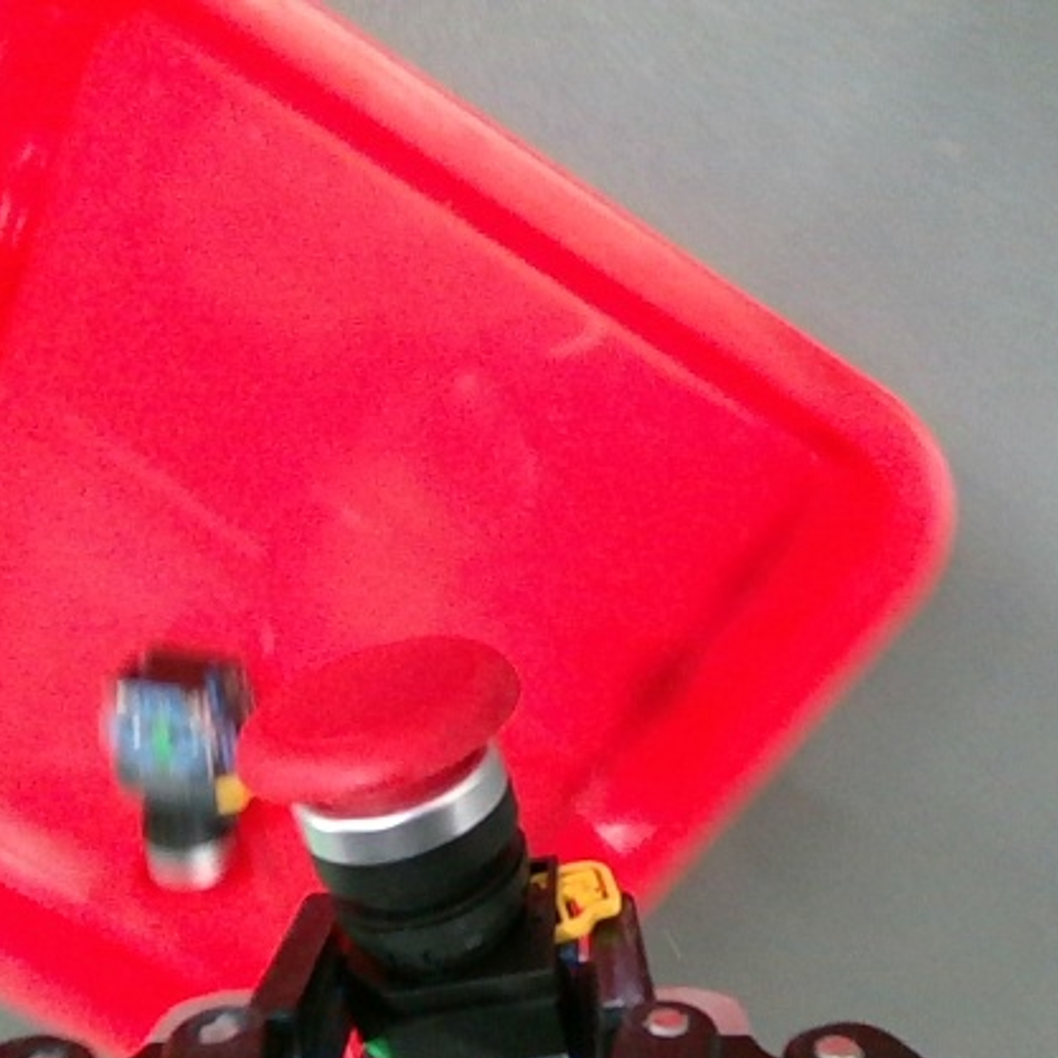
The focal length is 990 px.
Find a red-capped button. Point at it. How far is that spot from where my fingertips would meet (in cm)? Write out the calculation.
Where the fingertips would meet: pixel (471, 991), depth ≈ 16.4 cm
Red-capped button: pixel (376, 729), depth ≈ 12.5 cm
Ahead = object depth - fingertip depth = 12.5 - 16.4 = -3.9 cm
Right of the fingertips ≈ -1.0 cm
Down from the fingertips ≈ -4.8 cm
Straight-line distance = √(ahead² + right² + down²) = √((-3.9)² + (-1.0)² + (-4.8)²) = 6.3 cm
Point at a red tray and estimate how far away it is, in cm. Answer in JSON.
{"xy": [239, 353], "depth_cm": 26.6}
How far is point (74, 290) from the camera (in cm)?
26.5
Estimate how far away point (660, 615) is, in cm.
28.0
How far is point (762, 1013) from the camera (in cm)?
33.8
